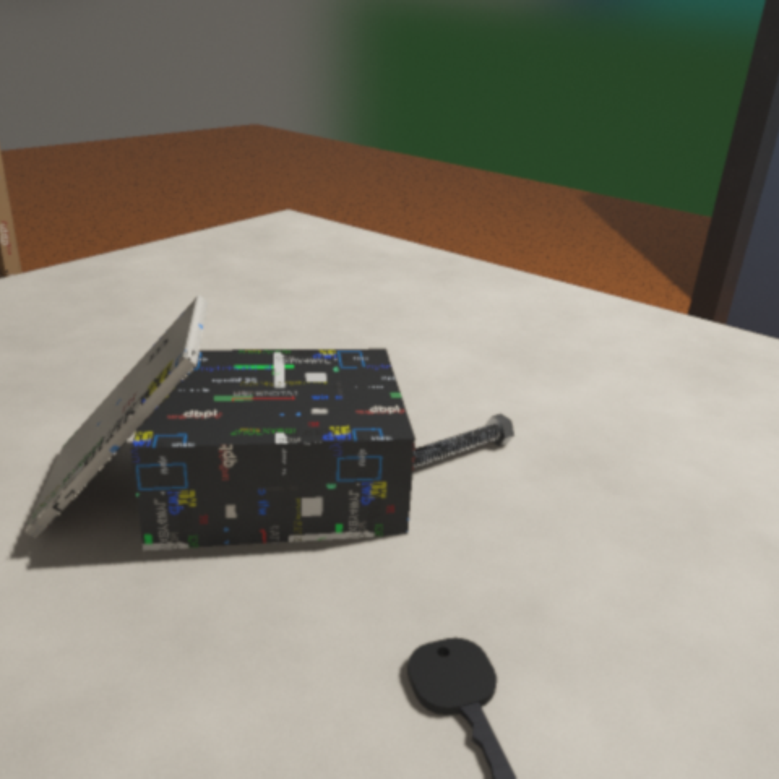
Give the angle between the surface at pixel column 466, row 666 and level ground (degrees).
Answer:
0
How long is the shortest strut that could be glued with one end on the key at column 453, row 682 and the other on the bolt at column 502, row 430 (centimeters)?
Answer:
9.3
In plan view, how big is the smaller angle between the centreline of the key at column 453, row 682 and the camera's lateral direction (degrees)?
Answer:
72
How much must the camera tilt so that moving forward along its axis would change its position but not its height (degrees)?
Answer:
27
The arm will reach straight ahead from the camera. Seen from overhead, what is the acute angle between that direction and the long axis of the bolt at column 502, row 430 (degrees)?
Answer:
55
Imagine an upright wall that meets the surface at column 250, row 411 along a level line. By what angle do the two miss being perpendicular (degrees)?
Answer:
0
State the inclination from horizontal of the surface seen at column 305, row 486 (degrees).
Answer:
90
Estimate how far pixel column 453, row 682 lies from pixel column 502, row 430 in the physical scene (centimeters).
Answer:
14.0
